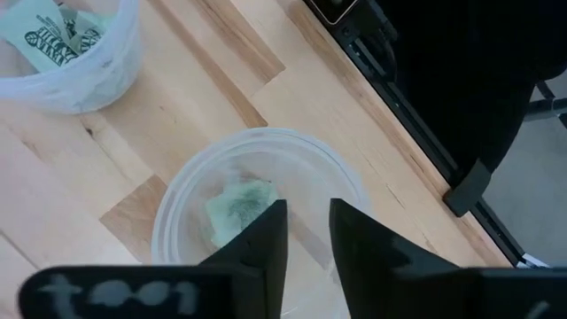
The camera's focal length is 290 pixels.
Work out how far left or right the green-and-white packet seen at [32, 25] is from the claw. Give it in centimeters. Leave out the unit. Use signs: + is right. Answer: -15.9
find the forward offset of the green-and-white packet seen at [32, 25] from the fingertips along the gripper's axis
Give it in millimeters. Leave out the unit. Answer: 87
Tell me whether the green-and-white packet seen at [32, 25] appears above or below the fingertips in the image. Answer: above
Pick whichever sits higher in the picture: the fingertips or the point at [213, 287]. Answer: the fingertips
